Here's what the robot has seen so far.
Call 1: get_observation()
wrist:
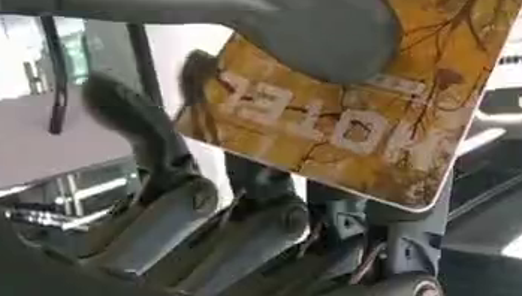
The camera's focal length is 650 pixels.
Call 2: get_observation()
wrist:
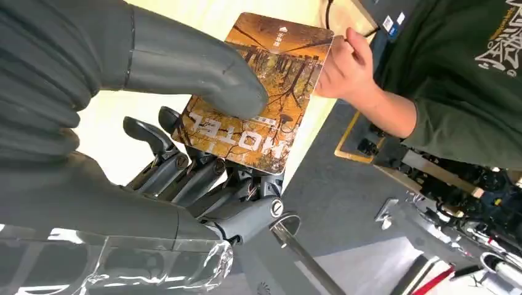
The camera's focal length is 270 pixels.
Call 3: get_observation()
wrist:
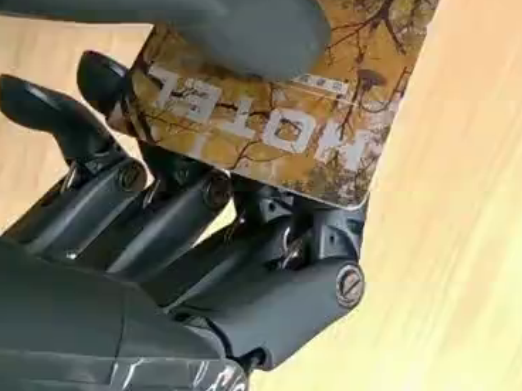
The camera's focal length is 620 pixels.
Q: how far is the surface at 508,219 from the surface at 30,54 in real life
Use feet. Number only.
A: 0.8
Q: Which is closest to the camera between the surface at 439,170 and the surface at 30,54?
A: surface at 30,54
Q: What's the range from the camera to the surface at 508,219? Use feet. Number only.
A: 1.1
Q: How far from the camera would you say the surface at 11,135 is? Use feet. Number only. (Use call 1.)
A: 4.8
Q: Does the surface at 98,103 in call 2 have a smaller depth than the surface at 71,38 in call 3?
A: no
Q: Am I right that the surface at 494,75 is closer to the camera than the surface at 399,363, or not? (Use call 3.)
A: yes
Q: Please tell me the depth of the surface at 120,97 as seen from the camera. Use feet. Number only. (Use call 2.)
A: 0.9
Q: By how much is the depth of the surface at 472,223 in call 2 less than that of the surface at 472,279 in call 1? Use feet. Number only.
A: 7.6
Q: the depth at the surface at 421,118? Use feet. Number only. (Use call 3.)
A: 0.9
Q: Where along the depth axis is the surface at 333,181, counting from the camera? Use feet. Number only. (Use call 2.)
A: 7.0
